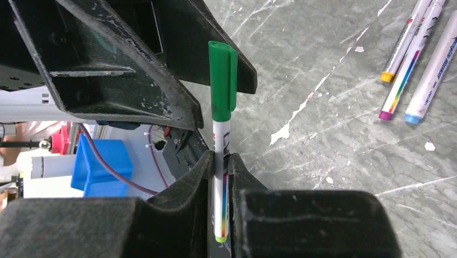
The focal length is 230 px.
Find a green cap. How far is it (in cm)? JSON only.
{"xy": [222, 53], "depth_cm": 11.3}
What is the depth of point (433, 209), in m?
0.193
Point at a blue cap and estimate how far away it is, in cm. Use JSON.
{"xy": [412, 119], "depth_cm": 19.8}
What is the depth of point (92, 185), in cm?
58.3
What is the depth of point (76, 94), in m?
0.124
